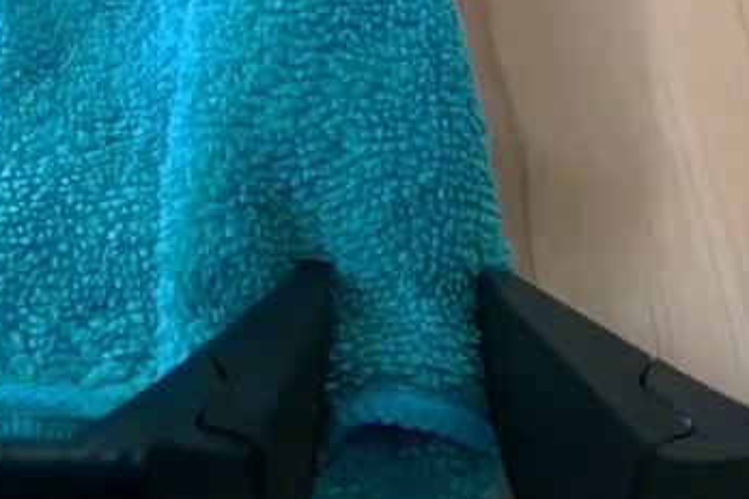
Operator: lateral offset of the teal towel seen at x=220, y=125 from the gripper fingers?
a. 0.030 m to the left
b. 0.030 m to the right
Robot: a
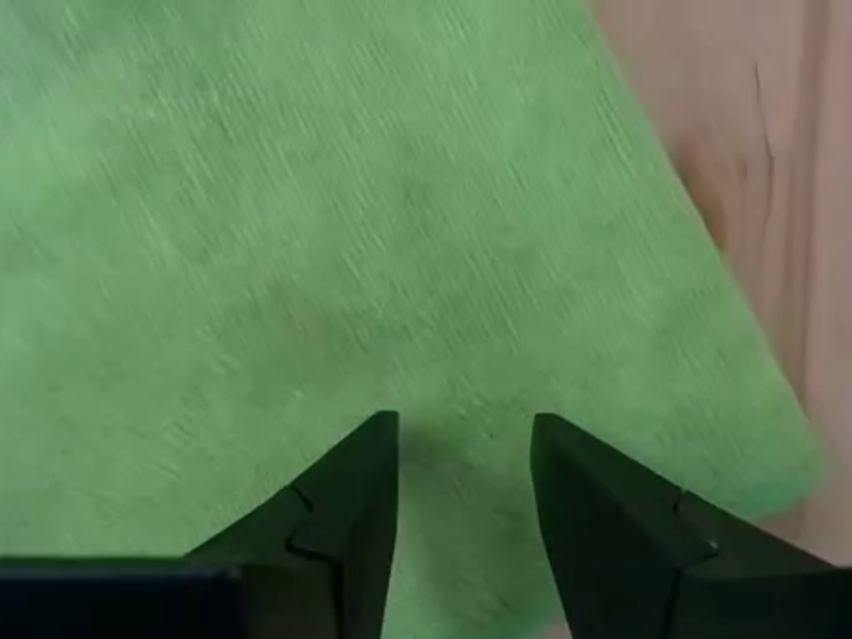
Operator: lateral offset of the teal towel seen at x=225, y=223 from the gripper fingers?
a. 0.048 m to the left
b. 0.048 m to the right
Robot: a
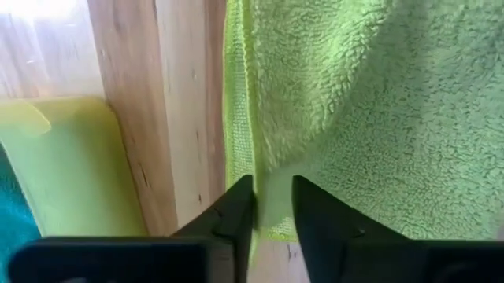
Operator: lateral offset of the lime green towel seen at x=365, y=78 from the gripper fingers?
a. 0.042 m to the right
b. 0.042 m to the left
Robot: a
